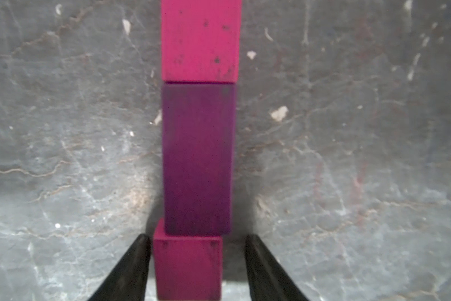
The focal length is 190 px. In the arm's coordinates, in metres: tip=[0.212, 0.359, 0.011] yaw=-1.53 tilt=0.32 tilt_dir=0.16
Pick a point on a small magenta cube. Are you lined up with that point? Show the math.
Small magenta cube: pixel (187, 270)
Going straight down, the gripper lands at: (201, 242)
Error right in the image ≈ -0.005 m
Error up in the image ≈ -0.003 m
Image right, in the arm's axes = (cos(yaw), sin(yaw)) = (cos(-1.53), sin(-1.53)) = (0.041, -0.999)
Image up, in the arm's axes = (-sin(yaw), cos(yaw)) = (0.999, 0.041)
Move = error right * image right + error up * image up = -0.005 * (0.041, -0.999) + (-0.003) * (0.999, 0.041) = (-0.003, 0.005) m
New position = tip + move = (0.212, 0.359) + (-0.003, 0.005) = (0.209, 0.364) m
Distance to move = sqrt((-0.003)^2 + 0.005^2) = 0.006 m
Lined up (within 0.02 m)? 0.006 < 0.02, so yes
